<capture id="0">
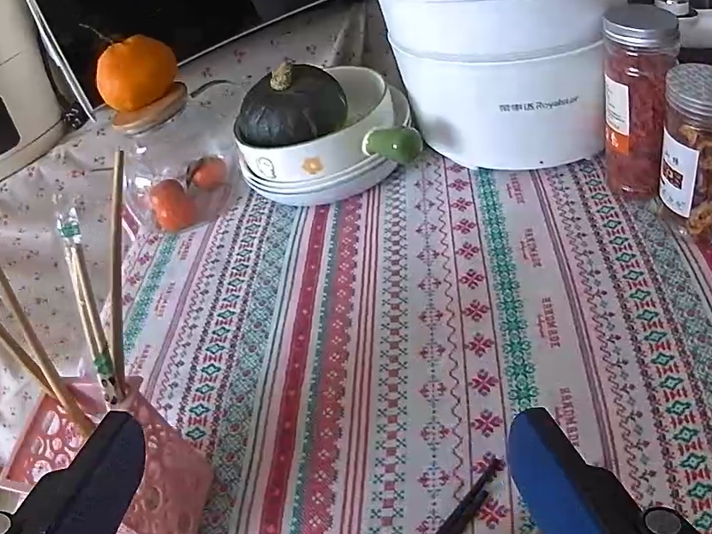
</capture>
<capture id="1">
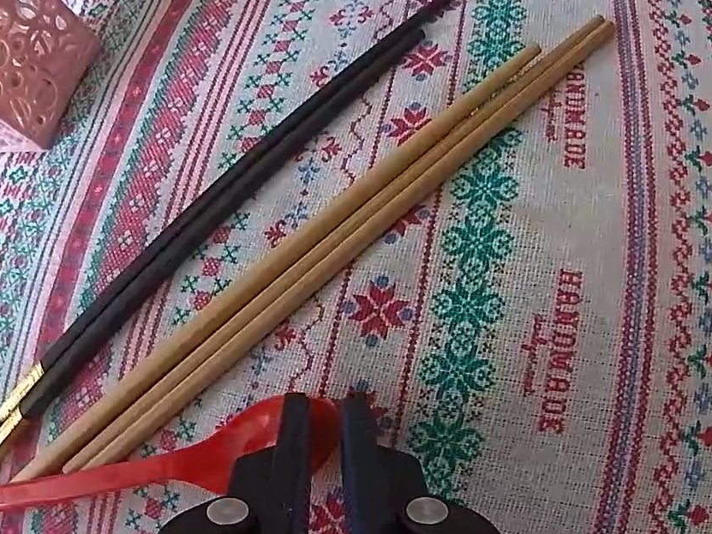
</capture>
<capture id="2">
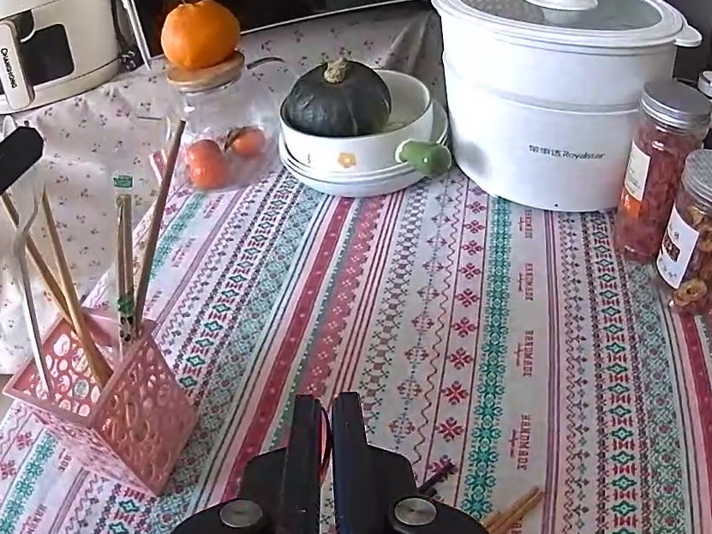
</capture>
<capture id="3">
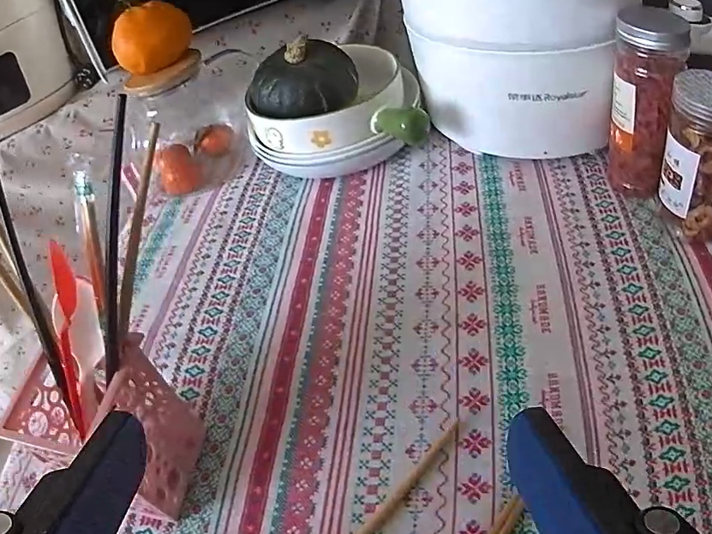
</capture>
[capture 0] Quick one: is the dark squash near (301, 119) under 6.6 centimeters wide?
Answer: nope
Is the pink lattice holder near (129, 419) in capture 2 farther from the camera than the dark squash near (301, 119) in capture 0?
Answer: nope
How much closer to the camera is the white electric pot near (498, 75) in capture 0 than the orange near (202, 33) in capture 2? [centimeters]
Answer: 10.6
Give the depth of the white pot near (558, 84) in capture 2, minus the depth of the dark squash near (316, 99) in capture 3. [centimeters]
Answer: -8.8
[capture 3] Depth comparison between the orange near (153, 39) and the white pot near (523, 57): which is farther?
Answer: orange
